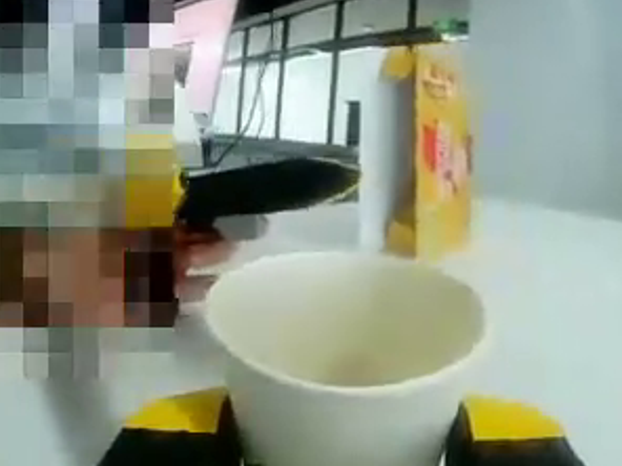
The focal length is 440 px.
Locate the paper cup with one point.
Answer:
(345, 378)

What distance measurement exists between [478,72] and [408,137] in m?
2.46

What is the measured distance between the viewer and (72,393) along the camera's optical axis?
204mm

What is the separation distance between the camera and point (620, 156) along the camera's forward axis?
2031 millimetres

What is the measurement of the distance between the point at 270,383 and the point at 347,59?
4.33m

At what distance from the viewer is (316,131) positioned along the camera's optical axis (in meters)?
4.43

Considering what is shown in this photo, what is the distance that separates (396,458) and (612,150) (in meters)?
2.66

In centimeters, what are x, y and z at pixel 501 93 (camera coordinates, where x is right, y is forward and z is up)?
(119.2, 249.2, 86.6)

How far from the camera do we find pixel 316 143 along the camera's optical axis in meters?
4.42

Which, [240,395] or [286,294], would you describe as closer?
[240,395]

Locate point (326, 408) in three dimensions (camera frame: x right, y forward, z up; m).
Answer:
(0.002, 0.073, -0.031)

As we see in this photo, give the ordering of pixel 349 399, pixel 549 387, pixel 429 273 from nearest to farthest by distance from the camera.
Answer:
pixel 349 399
pixel 429 273
pixel 549 387

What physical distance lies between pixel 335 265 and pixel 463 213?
50.1 cm

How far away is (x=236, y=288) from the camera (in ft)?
0.35

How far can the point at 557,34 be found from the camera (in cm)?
216.1

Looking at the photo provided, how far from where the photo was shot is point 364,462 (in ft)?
0.26

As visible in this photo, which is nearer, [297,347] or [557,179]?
[297,347]

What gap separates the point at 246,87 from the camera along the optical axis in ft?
16.76
